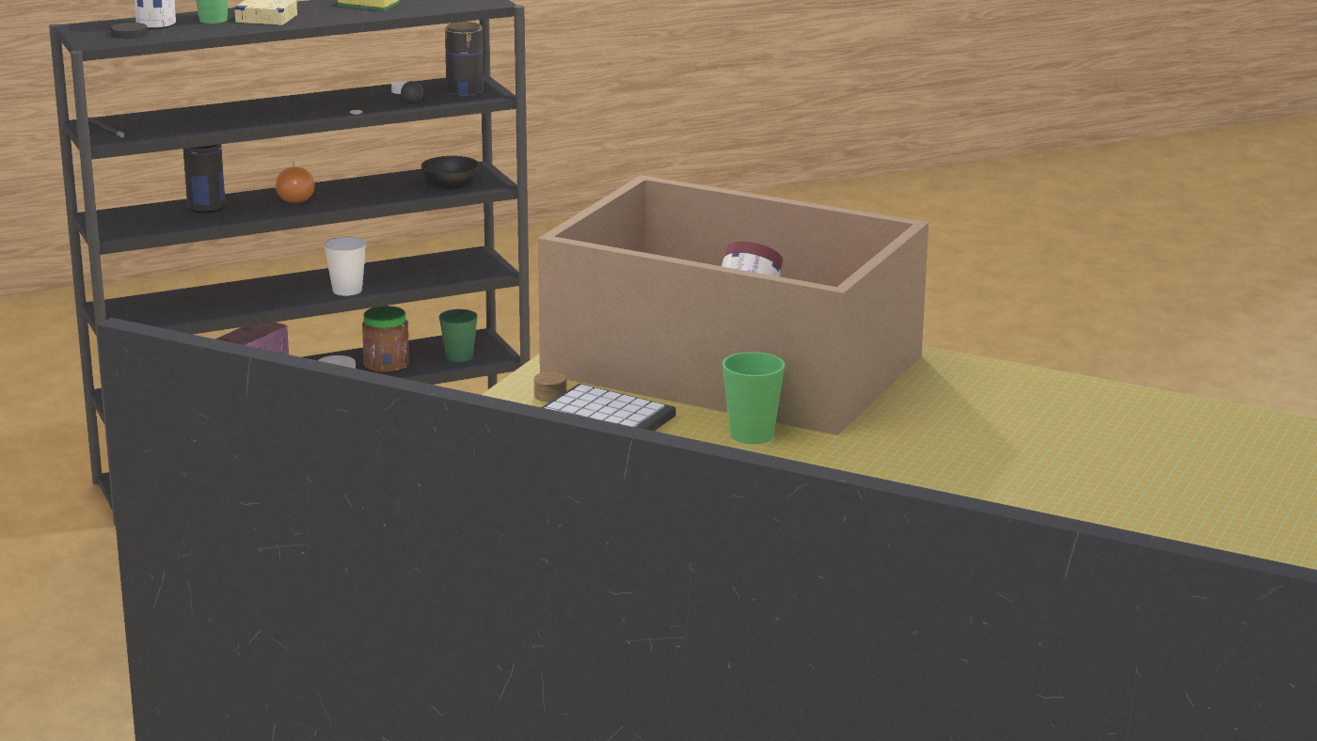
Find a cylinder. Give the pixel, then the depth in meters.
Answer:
(548, 386), 2.748 meters

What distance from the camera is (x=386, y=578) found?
208.2 centimetres

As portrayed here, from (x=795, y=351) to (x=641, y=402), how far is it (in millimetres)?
188

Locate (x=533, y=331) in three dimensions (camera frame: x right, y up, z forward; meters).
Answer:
(-0.264, 0.083, 5.086)

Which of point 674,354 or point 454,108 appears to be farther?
point 454,108

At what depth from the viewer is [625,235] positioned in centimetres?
294.0

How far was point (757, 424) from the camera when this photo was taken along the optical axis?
264.1cm

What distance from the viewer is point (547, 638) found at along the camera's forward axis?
6.642ft

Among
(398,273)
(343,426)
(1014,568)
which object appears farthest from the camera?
(398,273)

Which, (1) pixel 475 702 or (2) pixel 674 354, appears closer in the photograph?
(1) pixel 475 702

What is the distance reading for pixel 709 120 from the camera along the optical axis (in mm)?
5815

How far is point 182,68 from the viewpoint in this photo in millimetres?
5234

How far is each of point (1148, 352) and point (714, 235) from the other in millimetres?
2266

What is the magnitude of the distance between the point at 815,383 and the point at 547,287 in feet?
1.126

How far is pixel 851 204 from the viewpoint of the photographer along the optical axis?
5858mm

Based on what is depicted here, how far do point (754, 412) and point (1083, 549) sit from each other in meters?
0.894

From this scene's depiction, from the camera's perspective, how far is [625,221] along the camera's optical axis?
2.933 metres

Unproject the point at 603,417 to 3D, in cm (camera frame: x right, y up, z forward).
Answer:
(-6.1, -5.2, 267.7)
